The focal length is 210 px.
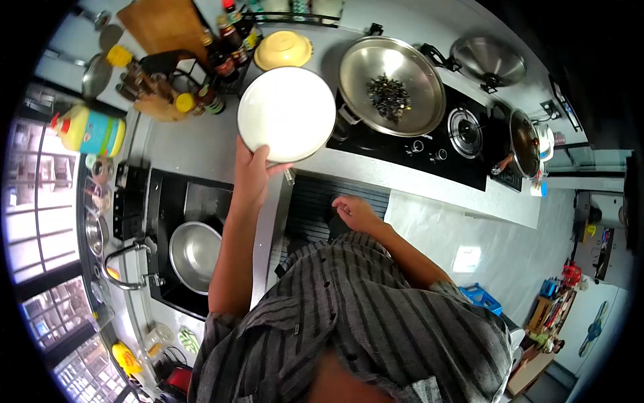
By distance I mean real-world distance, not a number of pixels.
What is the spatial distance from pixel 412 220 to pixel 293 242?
930 mm

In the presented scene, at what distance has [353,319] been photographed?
9.31 inches

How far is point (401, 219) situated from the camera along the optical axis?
4.961ft

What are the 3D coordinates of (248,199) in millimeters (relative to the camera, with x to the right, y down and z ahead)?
(-123, -7, 321)

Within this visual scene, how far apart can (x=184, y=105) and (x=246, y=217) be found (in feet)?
1.674

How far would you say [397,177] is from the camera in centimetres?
68.2

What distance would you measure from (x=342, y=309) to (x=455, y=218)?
171.4 cm

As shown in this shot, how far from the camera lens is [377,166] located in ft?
2.198

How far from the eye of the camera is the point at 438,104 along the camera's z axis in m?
0.532

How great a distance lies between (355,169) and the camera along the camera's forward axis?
2.180ft

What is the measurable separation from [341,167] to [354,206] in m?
0.196

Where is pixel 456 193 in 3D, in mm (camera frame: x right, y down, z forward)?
(543, -44, 724)

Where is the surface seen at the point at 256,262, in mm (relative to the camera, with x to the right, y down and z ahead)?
(-227, 196, 657)

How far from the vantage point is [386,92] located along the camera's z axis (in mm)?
579

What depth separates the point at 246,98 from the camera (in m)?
0.323

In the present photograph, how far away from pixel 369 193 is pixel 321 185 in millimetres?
350

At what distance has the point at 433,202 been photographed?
1.501 metres

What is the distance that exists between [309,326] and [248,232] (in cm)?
18.7
